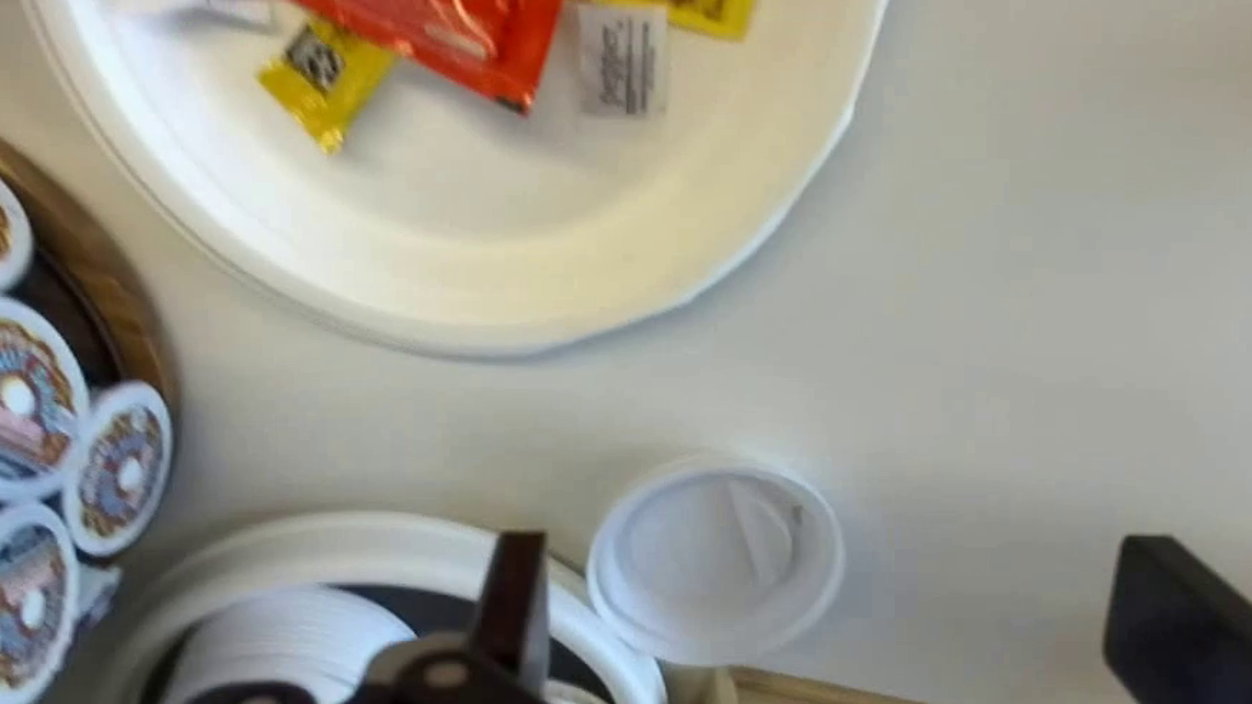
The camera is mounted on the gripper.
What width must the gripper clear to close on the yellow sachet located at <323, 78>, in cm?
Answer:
Approximately 2.5 centimeters
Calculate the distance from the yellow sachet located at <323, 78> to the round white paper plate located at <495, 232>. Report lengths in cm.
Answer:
Approximately 6.6 centimeters
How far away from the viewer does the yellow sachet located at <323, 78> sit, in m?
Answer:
Approximately 0.289 meters
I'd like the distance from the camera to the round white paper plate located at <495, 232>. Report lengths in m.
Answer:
Approximately 0.324 meters
